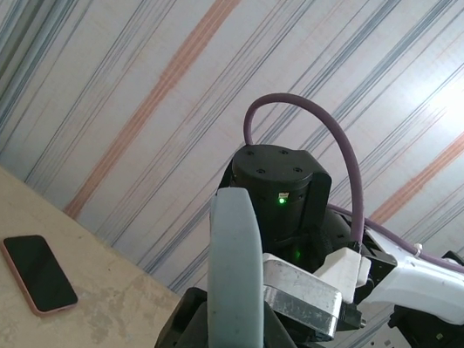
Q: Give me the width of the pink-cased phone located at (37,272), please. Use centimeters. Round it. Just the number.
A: 7
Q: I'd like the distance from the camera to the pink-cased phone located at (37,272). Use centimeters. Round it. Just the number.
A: 54
